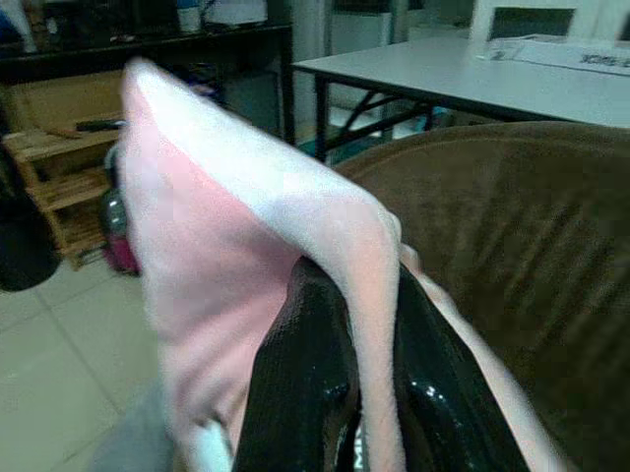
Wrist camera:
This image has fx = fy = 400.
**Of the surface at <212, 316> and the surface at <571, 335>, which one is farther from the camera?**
My answer is the surface at <571, 335>.

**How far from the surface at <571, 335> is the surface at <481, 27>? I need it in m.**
Around 1.129 m.

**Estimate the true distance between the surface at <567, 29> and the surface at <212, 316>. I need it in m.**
Roughly 1.357 m.

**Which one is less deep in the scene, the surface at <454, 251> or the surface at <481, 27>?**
It looks like the surface at <454, 251> is nearer.

